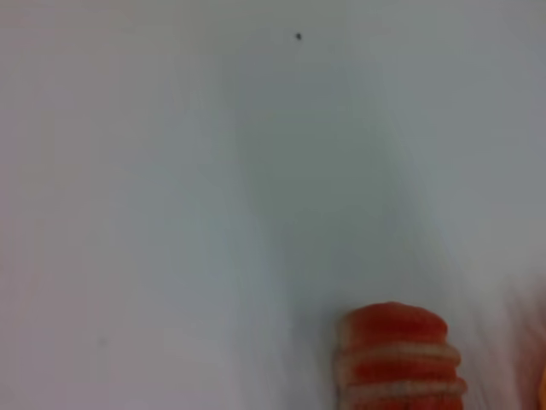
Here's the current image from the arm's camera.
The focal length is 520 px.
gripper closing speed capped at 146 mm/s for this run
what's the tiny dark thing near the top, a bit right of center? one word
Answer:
speck
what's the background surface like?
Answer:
plain, pale grey-white
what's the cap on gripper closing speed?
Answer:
146 mm/s
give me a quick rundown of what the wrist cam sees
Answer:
Mostly a blank, pale surface with a soft shadow running down the middle and a small dark dot near the top. A ridged red-orange piece pokes in at the bottom, right of center, and there's a blurry reddish patch with a bit of orange at the lower right edge.
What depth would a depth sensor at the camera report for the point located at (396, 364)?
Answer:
23 cm.
